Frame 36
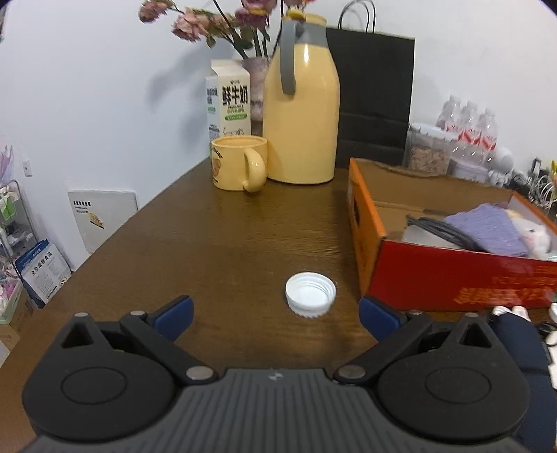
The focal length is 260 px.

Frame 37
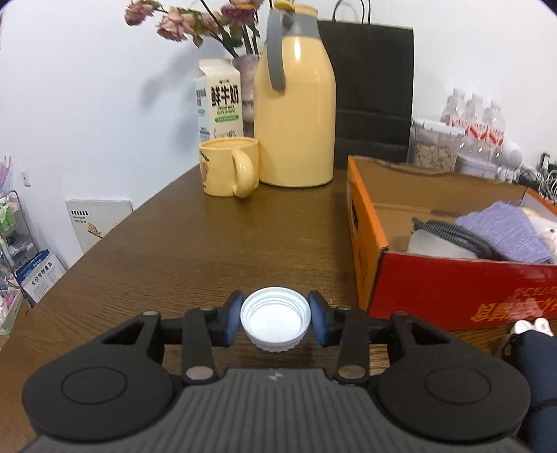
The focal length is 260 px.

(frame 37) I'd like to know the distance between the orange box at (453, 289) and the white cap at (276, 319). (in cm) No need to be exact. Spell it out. eleven centimetres
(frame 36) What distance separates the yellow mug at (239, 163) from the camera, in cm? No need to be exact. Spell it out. thirty-nine centimetres
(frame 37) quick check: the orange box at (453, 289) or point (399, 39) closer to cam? the orange box at (453, 289)
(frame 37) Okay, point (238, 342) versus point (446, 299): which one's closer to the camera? point (446, 299)
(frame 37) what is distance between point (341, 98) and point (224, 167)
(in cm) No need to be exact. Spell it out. twenty-nine centimetres
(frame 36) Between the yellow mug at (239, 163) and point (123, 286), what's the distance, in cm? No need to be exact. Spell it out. twenty-five centimetres
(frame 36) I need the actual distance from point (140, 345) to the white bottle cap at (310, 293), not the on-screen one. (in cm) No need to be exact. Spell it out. fifteen centimetres
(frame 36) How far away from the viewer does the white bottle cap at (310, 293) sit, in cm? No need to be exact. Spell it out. twenty-one centimetres
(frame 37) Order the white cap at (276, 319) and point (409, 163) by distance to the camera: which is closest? the white cap at (276, 319)
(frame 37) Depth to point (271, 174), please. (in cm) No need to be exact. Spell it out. forty-two centimetres
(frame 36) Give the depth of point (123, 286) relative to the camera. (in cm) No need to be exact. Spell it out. twenty-two centimetres
